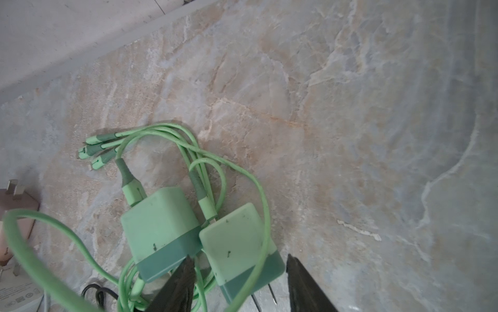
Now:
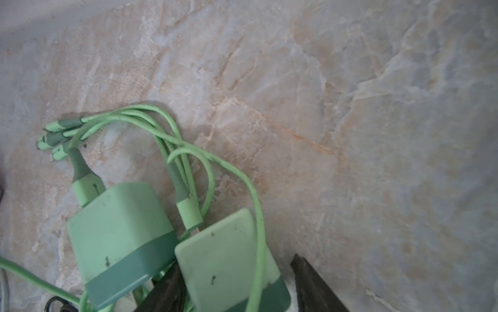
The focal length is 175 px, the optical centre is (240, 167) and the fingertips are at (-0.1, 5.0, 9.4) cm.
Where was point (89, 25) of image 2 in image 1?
[105, 60]
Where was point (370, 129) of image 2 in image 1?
[323, 104]
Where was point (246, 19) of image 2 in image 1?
[226, 41]
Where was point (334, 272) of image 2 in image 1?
[313, 212]
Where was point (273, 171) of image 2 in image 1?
[259, 146]
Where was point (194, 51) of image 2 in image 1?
[190, 68]
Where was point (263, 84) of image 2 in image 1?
[244, 85]
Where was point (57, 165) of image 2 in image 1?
[87, 173]
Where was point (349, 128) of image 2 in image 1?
[309, 106]
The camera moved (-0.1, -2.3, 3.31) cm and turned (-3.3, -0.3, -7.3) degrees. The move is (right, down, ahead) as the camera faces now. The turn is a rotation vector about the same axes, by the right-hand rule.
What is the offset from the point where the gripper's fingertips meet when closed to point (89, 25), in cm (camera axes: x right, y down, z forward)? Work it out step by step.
Same point in image 1: (105, 60)
Lens distortion: small
Without the rotation = (105, 60) rotated by (3.3, 0.3, 7.3) degrees = (117, 29)
Disparity in x = 117 - 89 = 28 px
Pixels from centre = 117 - 240 = -123 px
Depth = (focal length * move right - pixels from centre * move ahead) / disparity = (175 * (-0.1) - (-123) * 3.31) / 28 = (-17.5 - (-407.13)) / 28 = 389.63 / 28 = 13.9 cm
Right of the camera: about -11.9 cm
Down from the camera: about -10.6 cm
Offset = (right, down, depth) - fingertips = (-11.9, -10.6, 13.9) - (-0.1, 5.0, 9.4) = (-11.8, -15.6, 4.5) cm
Would the fingertips close on that exact spot? no
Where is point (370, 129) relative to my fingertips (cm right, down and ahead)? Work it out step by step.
Same point in image 1: (323, 104)
Lens distortion: small
Without the rotation = (323, 104) rotated by (3.3, 0.3, 7.3) degrees = (334, 104)
Disparity in x = 334 - 370 = -36 px
Pixels from centre = 334 - 240 = 94 px
Depth = (focal length * move right - pixels from centre * move ahead) / disparity = (175 * (-0.1) - 94 * 3.31) / (-36) = (-17.5 - 311.14) / (-36) = -328.64 / (-36) = 9.1 cm
Right of the camera = (x - centre x) * depth / focal length = (370 - 240) * 9.1 / 175 = 6.8 cm
Down from the camera = (y - centre y) * depth / focal length = (129 - 167) * 9.1 / 175 = -2.0 cm
Offset = (right, down, depth) - fingertips = (6.8, -2.0, 9.1) - (-0.1, 5.0, 9.4) = (6.9, -7.0, -0.3) cm
Would the fingertips close on that exact spot? no
